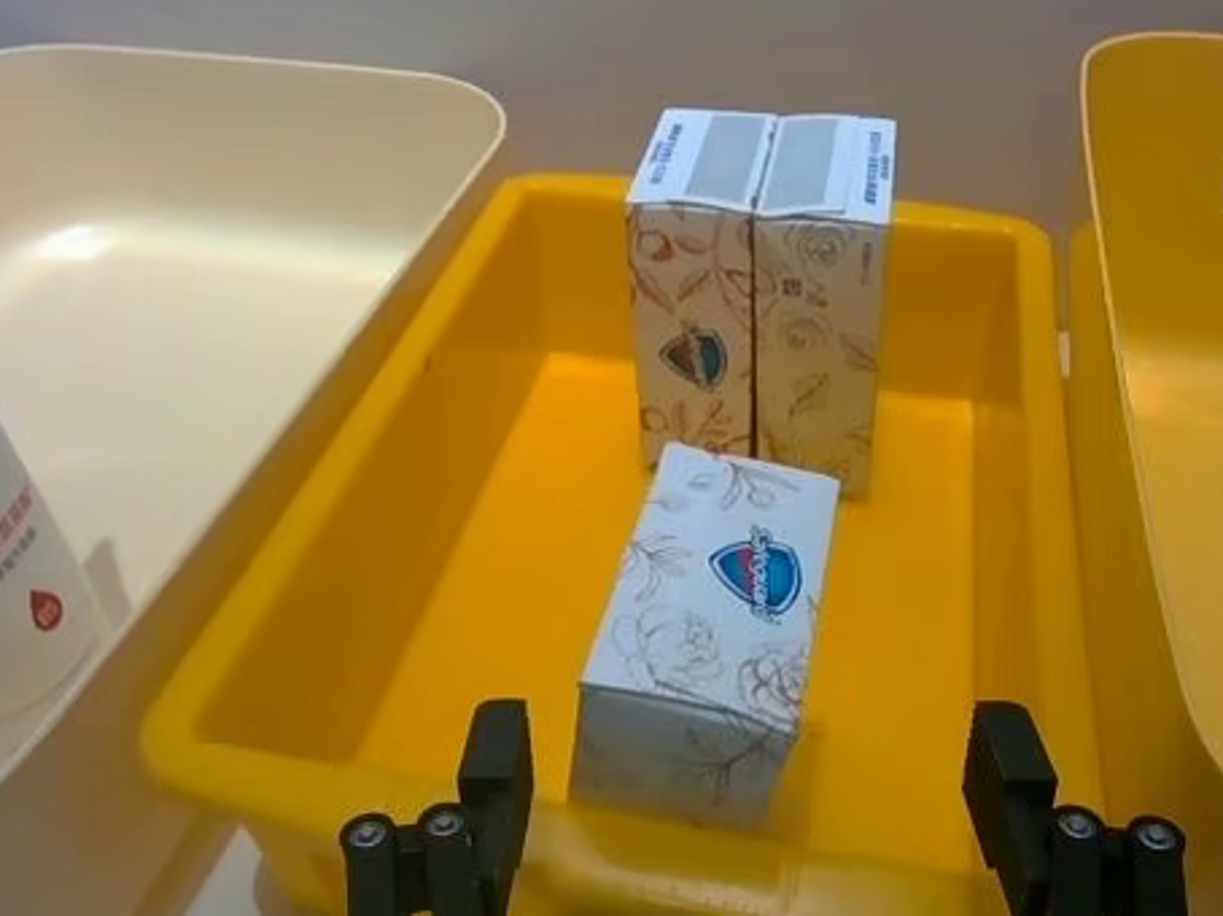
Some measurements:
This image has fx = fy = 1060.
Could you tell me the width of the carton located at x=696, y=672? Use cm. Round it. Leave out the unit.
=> 3
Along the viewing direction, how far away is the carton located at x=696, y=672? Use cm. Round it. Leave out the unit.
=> 17
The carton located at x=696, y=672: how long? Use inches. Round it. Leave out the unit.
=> 3
